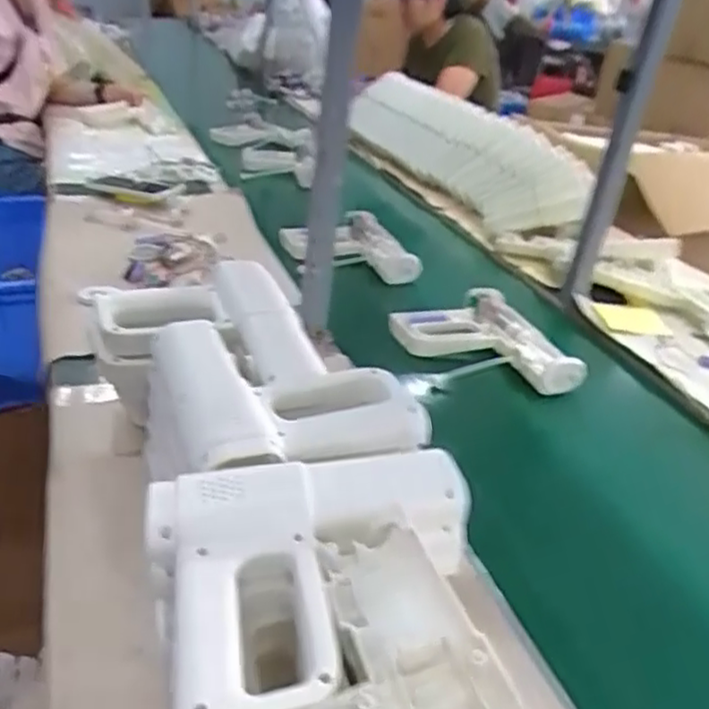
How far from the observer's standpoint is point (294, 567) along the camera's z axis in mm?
438

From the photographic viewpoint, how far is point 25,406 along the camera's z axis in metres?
1.083

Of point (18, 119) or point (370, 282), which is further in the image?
point (18, 119)

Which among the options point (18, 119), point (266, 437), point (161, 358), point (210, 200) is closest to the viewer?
point (266, 437)

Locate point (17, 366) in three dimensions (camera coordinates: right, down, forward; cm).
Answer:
(-51.1, 1.8, 107.5)

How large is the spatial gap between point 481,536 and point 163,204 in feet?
2.803

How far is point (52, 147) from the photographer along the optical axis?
167.3 centimetres

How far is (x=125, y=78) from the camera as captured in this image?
2281 millimetres

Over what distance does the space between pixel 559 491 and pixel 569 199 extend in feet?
1.977

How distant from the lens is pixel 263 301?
686 millimetres

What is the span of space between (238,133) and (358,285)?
3.187 ft

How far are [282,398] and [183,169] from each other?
106.1 centimetres

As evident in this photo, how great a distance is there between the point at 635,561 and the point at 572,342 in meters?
0.360

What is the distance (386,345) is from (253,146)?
992 mm

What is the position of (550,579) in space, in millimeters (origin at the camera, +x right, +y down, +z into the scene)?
(233, 267, 840)

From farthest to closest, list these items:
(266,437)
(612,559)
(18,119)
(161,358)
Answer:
(18,119) → (612,559) → (161,358) → (266,437)

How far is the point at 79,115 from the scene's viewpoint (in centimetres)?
192.6

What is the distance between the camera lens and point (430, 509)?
0.471m

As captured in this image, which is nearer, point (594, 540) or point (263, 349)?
point (263, 349)

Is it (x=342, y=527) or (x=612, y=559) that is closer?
(x=342, y=527)

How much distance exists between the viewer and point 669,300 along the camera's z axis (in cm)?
112.0

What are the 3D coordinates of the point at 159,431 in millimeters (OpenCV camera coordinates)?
(-184, 72, 670)

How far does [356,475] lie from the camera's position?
1.600ft
